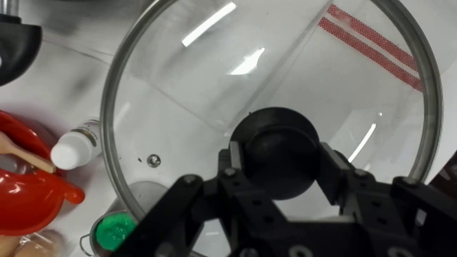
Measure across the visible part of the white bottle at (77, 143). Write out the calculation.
Physical span: about 3.9 cm
Opposite edges: (69, 130), (88, 162)
Span in the image = sqrt((88 - 69)^2 + (162 - 130)^2) = 37 px
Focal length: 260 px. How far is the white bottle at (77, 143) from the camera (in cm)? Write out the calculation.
Depth = focal length * physical span / span in the image = 260 * 3.9 / 37 = 27.4 cm
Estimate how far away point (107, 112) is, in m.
0.20
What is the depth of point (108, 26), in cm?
28.3
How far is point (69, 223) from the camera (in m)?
0.38
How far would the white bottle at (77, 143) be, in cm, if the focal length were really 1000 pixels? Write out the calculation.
Depth = focal length * physical span / span in the image = 1000 * 3.9 / 37 = 105.4 cm
